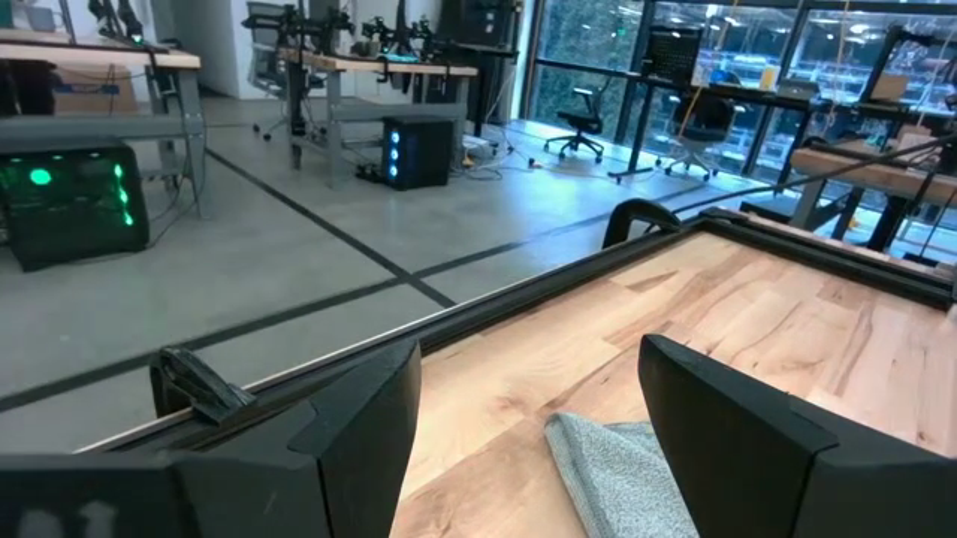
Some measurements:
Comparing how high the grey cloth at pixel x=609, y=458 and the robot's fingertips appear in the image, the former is lower.
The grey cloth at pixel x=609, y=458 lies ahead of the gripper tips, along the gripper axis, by 13 cm.
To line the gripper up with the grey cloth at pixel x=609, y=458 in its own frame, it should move 6 cm to the right and 14 cm down.
